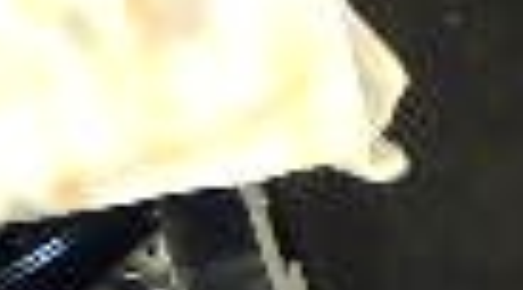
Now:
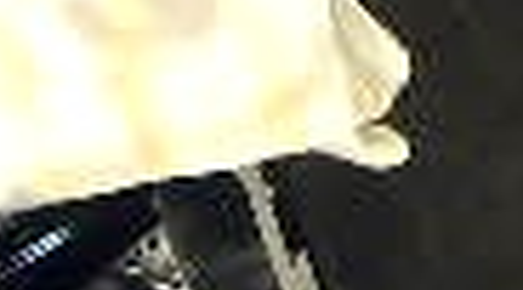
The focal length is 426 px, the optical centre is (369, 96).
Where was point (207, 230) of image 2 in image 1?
[204, 236]
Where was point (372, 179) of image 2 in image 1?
[368, 188]
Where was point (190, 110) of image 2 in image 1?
[206, 121]
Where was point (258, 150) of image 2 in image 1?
[267, 167]
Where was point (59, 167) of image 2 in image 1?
[71, 174]
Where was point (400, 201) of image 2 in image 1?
[393, 209]
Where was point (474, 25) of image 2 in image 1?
[469, 37]
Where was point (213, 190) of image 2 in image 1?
[210, 197]
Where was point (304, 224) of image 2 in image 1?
[299, 233]
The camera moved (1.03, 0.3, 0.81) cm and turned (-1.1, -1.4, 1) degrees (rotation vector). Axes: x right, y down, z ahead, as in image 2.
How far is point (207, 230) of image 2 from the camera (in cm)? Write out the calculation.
In image 1: (204, 236)
Lens distortion: too large to triangulate
Depth ≈ 49.4 cm
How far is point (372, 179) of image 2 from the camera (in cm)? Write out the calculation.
In image 1: (368, 188)
Lens distortion: small
With the camera's turn undone = (368, 188) rotated by (1.1, 1.4, -1) degrees = (380, 179)
Disparity in x = 380 - 372 = 8 px, too small to triangulate
Depth ≈ 81.9 cm
